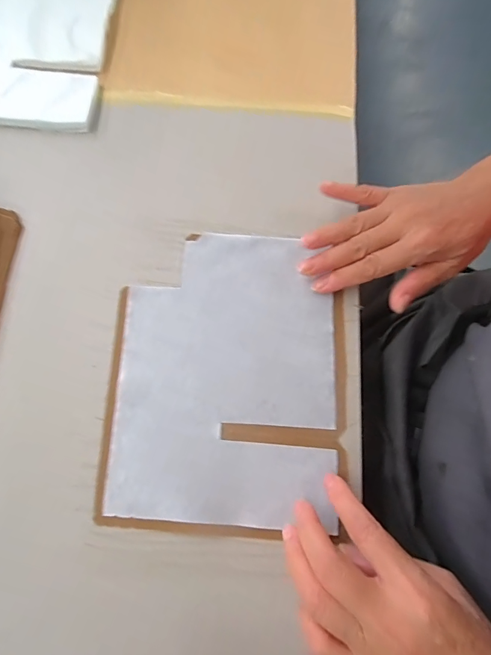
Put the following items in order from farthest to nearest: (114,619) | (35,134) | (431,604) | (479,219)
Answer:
1. (35,134)
2. (479,219)
3. (114,619)
4. (431,604)

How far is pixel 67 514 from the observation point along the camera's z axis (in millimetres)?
266

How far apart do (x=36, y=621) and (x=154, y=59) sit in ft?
1.672

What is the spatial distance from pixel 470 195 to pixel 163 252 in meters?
0.255

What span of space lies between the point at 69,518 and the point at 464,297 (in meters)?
0.395

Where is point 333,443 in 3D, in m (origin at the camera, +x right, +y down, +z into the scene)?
(0.067, 0.093, 0.298)

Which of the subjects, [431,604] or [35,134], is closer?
[431,604]

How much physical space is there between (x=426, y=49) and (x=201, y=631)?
1.752 meters

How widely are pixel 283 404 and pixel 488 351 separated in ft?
0.472

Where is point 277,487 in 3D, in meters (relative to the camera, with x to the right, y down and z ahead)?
(0.023, 0.124, 0.285)

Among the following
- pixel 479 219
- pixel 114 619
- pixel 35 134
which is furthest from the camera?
pixel 35 134

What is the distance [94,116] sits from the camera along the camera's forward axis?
0.343 metres

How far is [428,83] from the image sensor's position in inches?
52.54

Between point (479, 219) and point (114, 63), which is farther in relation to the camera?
point (114, 63)

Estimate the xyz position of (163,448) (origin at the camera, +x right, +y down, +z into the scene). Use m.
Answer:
(-0.066, 0.096, 0.282)

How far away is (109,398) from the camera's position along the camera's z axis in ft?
0.953

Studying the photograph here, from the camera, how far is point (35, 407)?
0.282m

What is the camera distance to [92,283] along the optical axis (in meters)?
0.309

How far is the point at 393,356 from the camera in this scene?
0.374 metres

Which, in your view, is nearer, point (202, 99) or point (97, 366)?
point (97, 366)

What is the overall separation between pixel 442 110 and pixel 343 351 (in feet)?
4.562

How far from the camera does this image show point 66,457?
276 mm

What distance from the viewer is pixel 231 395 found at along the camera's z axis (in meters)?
0.300
